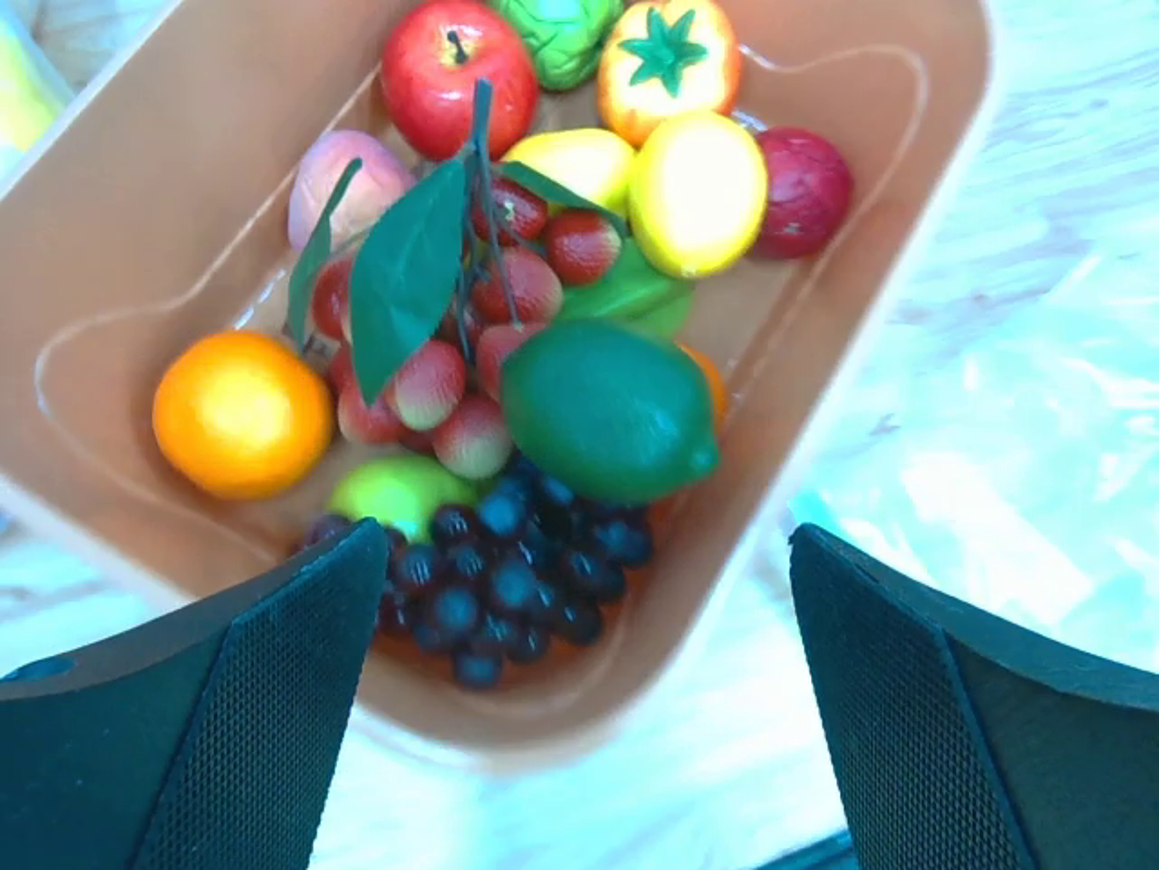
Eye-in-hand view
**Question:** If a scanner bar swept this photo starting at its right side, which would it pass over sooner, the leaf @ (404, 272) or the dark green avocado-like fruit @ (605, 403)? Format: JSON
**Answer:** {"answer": "the dark green avocado-like fruit"}

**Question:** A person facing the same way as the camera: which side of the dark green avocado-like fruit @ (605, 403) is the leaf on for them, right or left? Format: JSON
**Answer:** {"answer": "left"}

